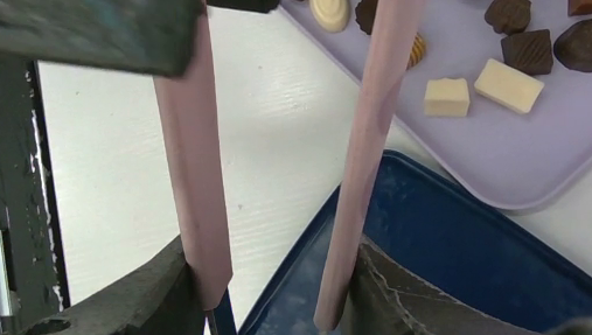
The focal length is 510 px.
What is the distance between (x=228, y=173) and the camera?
1.200 feet

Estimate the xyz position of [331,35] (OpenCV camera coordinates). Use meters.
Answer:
(0.024, -0.093, 0.357)

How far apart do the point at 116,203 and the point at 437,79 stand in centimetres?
25.1

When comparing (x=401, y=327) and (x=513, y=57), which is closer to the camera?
(x=401, y=327)

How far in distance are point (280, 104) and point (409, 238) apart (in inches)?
5.06

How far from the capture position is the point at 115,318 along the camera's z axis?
77mm

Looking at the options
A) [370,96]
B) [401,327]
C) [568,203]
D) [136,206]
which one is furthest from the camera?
[136,206]

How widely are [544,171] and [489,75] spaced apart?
6.9cm

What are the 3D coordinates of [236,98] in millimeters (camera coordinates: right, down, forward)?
(-44, -51, 370)

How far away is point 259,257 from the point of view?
35.5 cm

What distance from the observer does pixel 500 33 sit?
0.331m

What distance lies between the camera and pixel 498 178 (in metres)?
0.325

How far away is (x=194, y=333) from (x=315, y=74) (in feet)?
0.906

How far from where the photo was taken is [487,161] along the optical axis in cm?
32.7

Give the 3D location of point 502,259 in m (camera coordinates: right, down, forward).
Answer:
(0.130, 0.058, 0.321)

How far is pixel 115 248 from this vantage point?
0.380 metres

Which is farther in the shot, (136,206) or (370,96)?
(136,206)

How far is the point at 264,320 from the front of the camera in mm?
348

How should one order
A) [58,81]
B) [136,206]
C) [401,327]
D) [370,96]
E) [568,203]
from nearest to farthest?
[401,327]
[370,96]
[568,203]
[136,206]
[58,81]

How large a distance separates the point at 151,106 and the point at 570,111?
29.0cm

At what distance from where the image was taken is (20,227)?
1.304 ft

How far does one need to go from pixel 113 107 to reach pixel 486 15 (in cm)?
27.8

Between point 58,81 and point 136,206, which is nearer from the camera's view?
point 136,206
